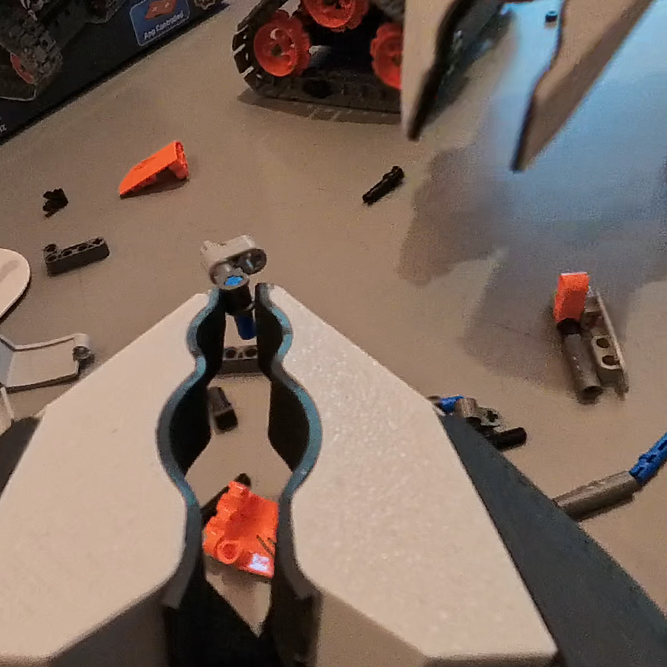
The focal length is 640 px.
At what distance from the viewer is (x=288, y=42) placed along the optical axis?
385 millimetres

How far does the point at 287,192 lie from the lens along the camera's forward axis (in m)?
0.328

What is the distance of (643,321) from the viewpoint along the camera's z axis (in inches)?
9.82

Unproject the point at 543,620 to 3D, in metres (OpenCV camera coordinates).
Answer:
(0.021, 0.030, 0.069)

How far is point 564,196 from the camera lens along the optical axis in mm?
304

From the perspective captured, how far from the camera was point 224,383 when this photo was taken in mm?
245

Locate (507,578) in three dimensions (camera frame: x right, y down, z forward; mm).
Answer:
(18, 27, 73)

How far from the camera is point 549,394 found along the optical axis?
0.230m

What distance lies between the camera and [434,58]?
0.228 meters

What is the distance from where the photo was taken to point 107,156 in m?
0.375

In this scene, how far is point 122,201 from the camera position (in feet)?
1.112
